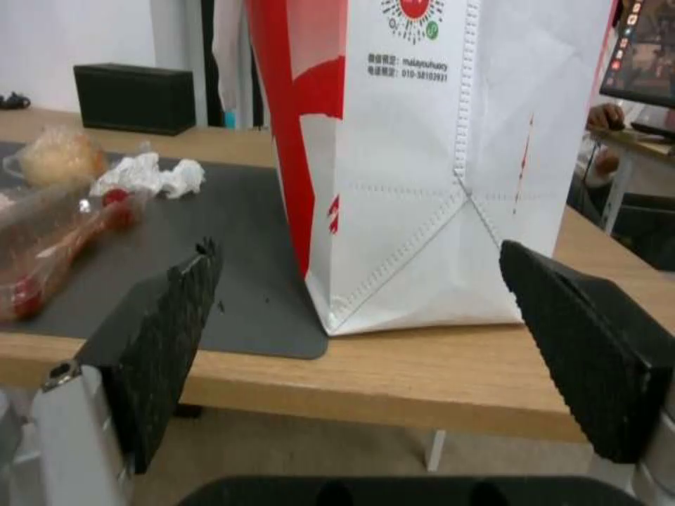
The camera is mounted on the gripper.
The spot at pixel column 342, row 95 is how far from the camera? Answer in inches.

9.5 inches

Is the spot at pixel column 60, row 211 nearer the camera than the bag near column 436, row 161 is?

no

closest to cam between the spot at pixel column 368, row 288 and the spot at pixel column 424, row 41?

the spot at pixel column 424, row 41

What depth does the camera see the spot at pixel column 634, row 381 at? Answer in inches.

2.8 inches

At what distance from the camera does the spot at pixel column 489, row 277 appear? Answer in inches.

11.3 inches

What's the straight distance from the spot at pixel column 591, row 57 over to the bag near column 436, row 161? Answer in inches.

5.2 inches

